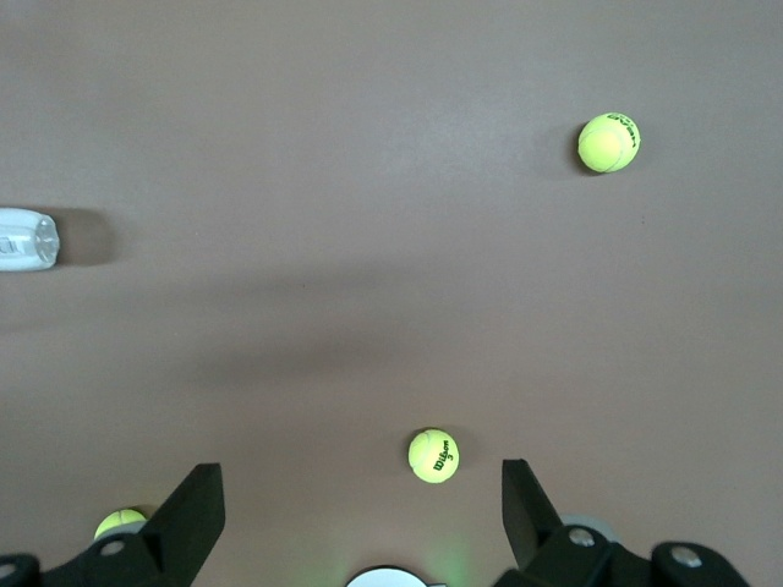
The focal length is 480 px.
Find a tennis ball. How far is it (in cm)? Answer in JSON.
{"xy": [609, 140], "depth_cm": 53.5}
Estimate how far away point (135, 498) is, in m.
0.699
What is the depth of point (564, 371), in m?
0.649
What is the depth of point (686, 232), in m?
0.608
